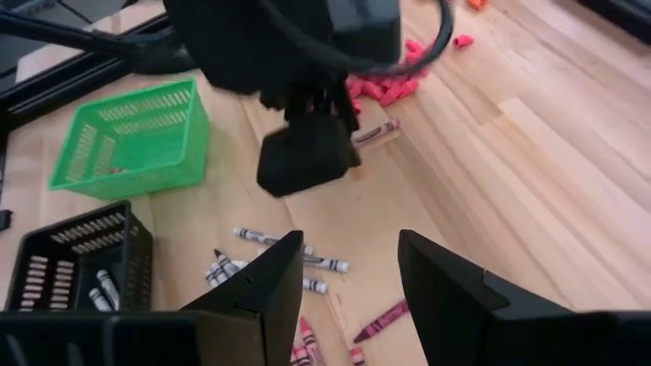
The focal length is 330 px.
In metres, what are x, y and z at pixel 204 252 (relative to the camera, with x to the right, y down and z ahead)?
(-0.115, 0.065, 0.319)

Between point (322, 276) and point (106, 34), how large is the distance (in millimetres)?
451

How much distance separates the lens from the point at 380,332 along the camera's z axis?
25.4cm

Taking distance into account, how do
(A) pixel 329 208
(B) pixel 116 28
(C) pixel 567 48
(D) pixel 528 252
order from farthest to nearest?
(B) pixel 116 28
(C) pixel 567 48
(A) pixel 329 208
(D) pixel 528 252

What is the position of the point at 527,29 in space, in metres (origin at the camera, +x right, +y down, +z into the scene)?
(0.228, -0.174, 0.362)

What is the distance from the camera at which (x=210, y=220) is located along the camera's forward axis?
0.335 m

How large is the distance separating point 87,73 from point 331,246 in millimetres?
450

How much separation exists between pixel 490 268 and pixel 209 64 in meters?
0.247

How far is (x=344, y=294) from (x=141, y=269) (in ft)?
0.608

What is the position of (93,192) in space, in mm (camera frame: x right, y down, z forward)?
(-241, 7, 341)

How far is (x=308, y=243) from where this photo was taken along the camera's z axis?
30.0cm

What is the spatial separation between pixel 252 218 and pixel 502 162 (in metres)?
0.241

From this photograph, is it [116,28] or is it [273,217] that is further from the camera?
[116,28]

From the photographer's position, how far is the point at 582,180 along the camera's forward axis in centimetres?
27.5

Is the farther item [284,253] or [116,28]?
[116,28]

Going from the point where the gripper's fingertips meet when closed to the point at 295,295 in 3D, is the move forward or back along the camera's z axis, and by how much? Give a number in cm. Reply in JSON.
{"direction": "back", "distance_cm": 2.2}

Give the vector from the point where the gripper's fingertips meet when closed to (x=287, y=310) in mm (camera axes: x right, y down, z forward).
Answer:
(-19, 11, -31)

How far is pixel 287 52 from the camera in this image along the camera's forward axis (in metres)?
0.135

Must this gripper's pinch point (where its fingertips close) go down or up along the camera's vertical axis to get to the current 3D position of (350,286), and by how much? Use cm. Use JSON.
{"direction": "down", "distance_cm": 6.5}

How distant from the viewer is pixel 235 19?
122mm

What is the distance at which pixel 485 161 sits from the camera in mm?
301

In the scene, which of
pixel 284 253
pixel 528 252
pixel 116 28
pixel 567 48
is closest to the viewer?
pixel 284 253

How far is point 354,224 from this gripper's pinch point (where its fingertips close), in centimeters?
19.2

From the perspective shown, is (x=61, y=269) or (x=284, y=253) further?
(x=61, y=269)

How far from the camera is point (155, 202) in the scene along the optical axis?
1.182 ft

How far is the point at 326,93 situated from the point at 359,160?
106 mm

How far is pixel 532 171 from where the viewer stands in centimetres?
28.7
